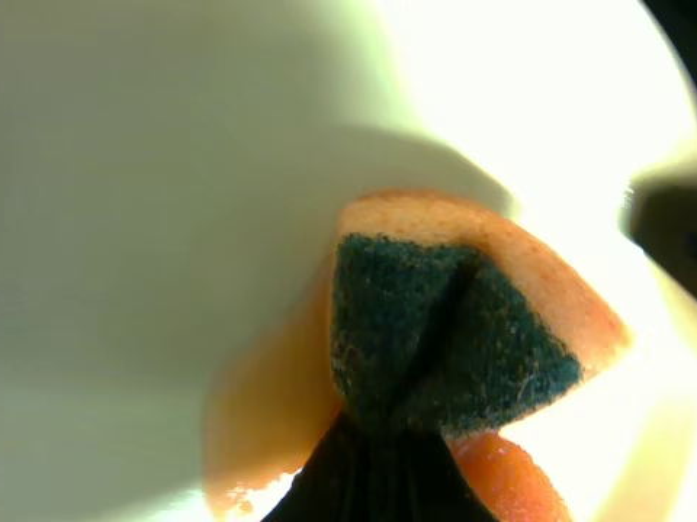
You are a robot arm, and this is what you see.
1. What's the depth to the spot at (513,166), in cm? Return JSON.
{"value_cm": 11.1}
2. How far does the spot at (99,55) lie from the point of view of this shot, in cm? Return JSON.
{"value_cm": 7.4}
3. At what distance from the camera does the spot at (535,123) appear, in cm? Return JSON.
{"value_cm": 10.8}
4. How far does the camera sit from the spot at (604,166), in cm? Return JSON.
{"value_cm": 11.4}
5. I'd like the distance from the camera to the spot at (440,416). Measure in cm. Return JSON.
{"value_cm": 9.0}
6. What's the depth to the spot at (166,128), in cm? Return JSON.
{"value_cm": 8.0}
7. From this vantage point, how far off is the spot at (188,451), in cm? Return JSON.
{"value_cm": 9.3}
